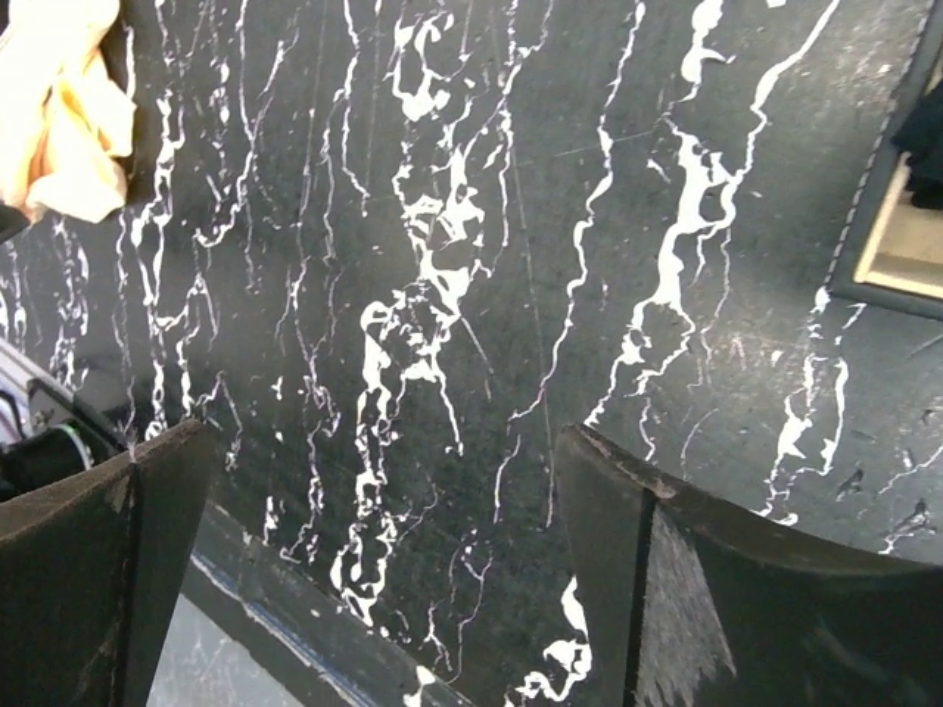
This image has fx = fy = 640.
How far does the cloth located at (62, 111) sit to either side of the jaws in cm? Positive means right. -22.5
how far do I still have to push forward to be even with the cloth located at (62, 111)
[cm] 32.3
